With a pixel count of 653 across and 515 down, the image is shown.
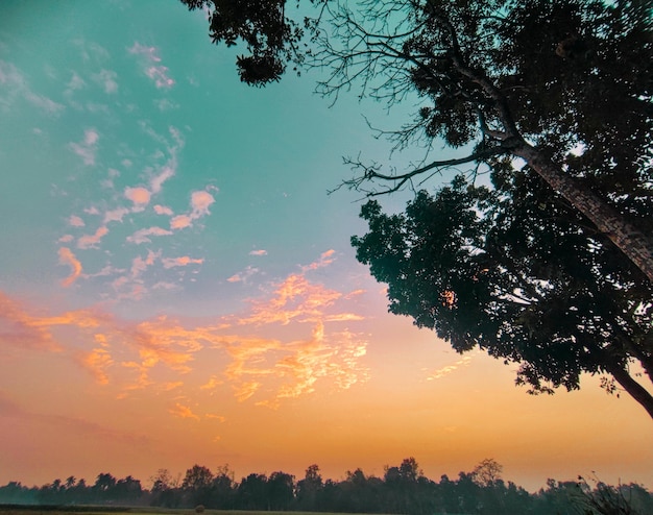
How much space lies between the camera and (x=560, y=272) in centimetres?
1343

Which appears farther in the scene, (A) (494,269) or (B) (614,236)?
(A) (494,269)

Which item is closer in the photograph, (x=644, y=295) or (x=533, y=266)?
(x=644, y=295)

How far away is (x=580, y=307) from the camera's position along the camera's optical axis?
45.9ft

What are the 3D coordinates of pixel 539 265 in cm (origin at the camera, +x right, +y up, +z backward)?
(974, -36, -1384)

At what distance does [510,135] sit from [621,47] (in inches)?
203

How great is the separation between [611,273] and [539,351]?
4712 millimetres

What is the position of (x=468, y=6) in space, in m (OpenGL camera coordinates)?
(5.00, 8.81, -10.65)

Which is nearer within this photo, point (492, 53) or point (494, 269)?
point (492, 53)

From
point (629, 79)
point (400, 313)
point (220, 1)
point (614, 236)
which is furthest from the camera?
point (400, 313)

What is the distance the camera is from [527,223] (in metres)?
14.4

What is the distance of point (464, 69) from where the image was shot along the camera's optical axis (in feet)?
32.6

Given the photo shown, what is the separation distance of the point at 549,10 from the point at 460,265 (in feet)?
34.3

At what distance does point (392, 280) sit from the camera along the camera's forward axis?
17.7 metres

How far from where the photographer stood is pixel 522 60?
36.1ft

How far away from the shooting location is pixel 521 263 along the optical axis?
15328 mm

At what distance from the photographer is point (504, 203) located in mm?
15062

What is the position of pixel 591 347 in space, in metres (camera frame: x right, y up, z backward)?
(12.62, -4.29, -14.41)

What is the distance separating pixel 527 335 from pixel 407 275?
6461 mm

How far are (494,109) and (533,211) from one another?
5026 mm

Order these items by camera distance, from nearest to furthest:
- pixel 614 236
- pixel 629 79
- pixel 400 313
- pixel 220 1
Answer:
pixel 614 236 → pixel 220 1 → pixel 629 79 → pixel 400 313

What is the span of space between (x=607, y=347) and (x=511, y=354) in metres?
3.96

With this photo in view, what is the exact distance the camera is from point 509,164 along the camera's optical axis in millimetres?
15742
